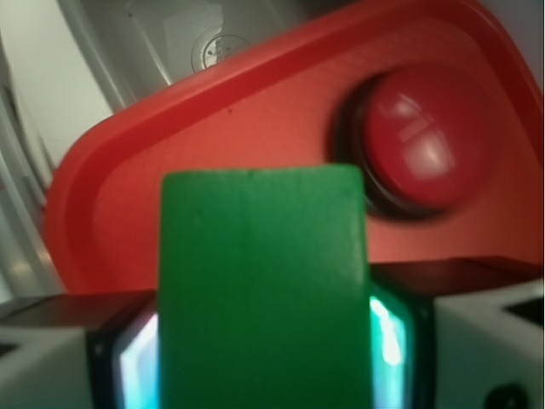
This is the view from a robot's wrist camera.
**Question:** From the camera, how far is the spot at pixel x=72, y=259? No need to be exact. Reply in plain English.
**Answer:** Somewhere near 0.13 m.

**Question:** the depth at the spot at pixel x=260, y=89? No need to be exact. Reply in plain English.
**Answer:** Roughly 0.15 m.

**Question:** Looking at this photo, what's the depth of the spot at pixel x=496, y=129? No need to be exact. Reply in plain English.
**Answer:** It's roughly 0.12 m from the lens.

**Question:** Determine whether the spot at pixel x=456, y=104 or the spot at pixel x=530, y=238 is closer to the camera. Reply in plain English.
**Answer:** That's the spot at pixel x=456, y=104.

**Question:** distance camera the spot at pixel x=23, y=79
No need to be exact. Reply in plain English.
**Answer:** I'd say 0.15 m.

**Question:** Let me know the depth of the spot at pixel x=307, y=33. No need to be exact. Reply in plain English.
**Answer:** The camera is 0.14 m from the spot at pixel x=307, y=33.

